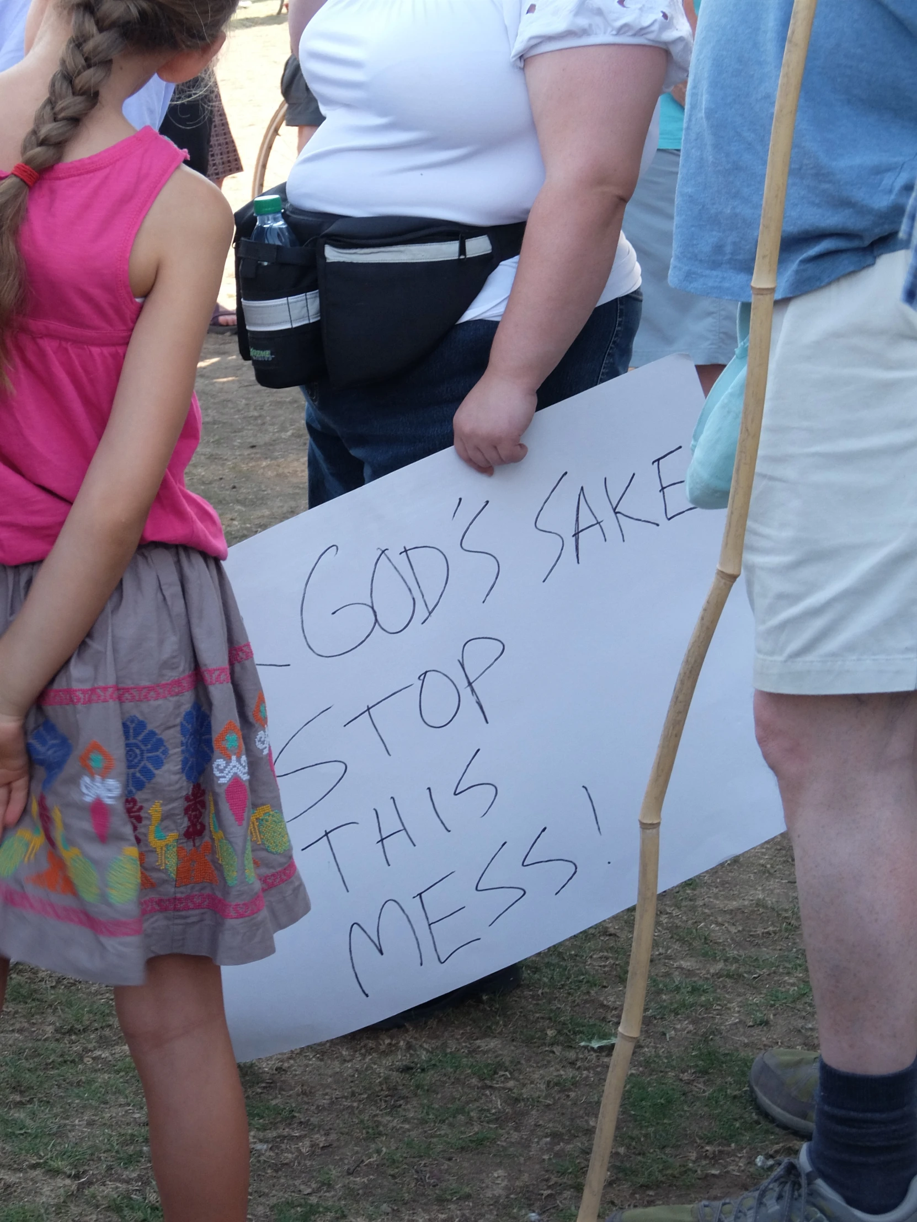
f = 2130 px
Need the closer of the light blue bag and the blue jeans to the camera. The light blue bag
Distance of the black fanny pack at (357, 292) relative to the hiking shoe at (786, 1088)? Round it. Approx. 1.0 m
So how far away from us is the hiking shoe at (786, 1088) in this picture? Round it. Approx. 2.5 m
